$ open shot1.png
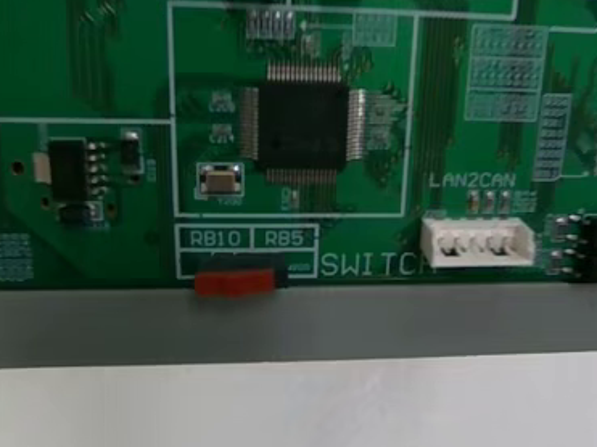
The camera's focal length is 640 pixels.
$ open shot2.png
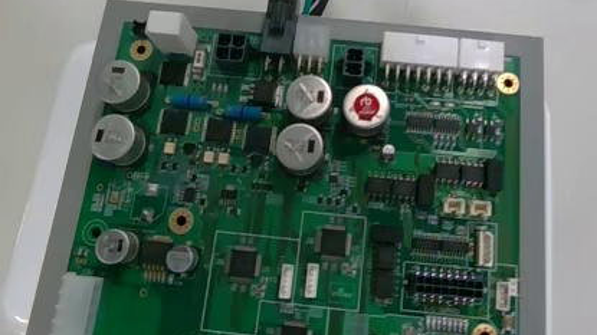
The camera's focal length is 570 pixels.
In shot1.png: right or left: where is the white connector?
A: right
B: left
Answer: A
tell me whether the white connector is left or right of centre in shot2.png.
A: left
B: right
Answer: A
